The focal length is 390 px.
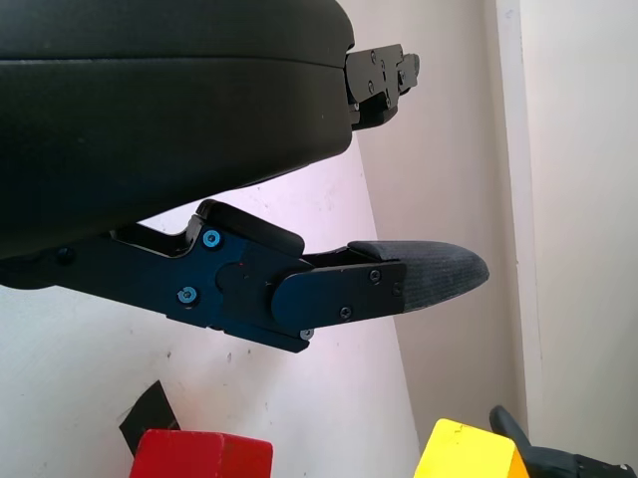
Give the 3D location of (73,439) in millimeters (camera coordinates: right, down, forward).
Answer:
(-86, 71, 135)

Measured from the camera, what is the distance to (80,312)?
0.469 ft

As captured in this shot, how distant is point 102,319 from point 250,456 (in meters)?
0.08

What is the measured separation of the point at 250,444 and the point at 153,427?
0.142ft

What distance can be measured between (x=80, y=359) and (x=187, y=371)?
5.8cm

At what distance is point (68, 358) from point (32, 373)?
0.01 metres

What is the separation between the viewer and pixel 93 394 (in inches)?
5.66

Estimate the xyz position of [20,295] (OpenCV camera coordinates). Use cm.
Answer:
(-9.6, 1.9, 12.5)

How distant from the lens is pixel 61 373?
134mm

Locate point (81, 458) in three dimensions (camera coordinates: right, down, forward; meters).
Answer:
(-0.084, 0.079, 0.137)

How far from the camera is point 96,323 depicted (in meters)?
0.15

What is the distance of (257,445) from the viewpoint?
0.537ft

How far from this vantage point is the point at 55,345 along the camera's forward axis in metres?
0.13

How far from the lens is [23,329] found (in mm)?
125

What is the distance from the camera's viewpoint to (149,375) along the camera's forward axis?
168 millimetres

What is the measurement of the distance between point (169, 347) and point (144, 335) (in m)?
0.02

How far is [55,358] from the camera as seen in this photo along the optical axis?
13.3cm
